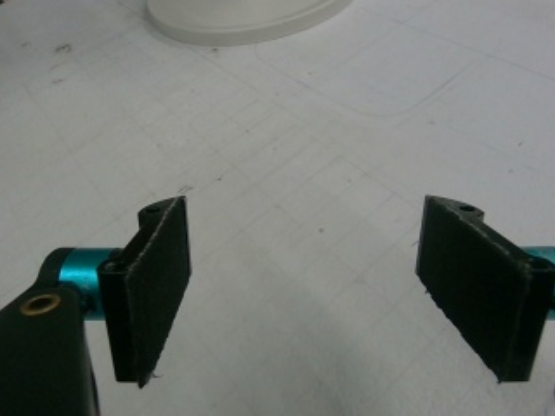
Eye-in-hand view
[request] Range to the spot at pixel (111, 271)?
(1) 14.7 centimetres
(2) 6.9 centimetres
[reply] 2
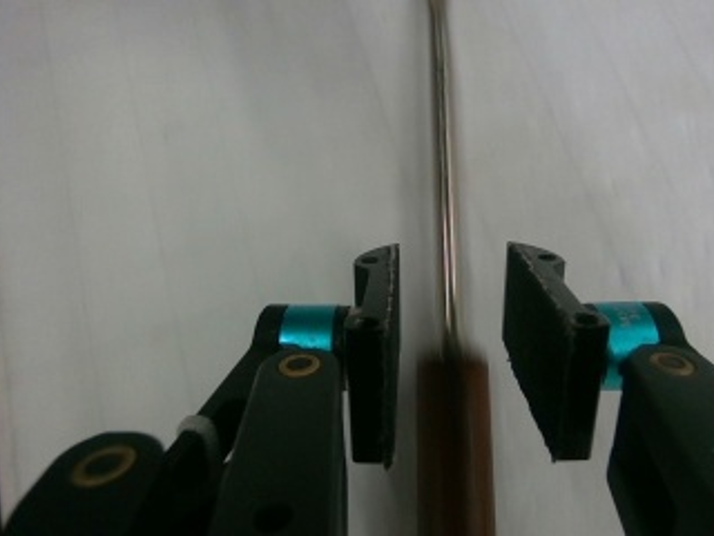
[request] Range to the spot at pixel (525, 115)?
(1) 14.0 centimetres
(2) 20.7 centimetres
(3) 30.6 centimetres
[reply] 1
